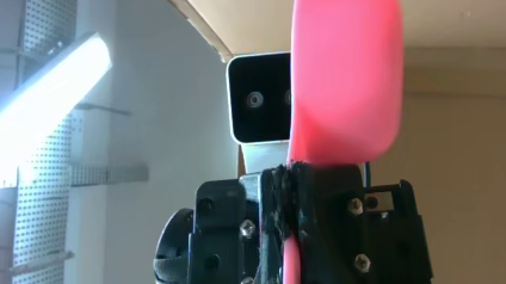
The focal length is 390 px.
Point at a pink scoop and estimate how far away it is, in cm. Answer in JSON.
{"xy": [347, 48], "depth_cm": 11.7}
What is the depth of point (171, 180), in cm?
224.6
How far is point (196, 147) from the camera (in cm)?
222.8
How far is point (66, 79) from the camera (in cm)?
158.7
